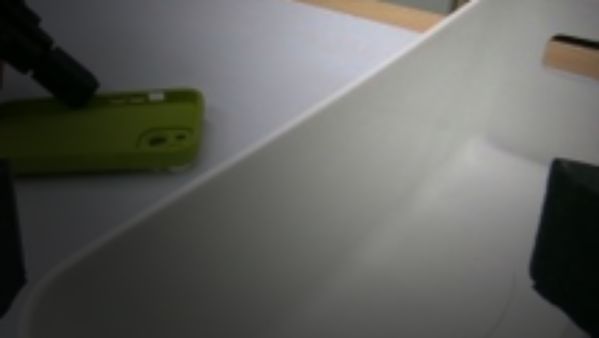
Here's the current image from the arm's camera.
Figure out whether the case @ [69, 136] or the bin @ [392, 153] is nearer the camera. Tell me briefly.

The bin, it seems.

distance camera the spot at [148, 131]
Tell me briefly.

Approximately 12.9 in.

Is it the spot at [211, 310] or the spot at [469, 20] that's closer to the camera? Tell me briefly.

The spot at [211, 310].

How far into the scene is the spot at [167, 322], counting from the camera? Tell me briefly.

Roughly 6.4 in.

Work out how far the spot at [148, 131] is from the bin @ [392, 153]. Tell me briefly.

roughly 6.4 in

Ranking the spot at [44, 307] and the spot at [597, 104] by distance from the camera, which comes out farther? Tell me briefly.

The spot at [597, 104] is farther.

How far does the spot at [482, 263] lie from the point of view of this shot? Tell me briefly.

It's about 9.9 in away.

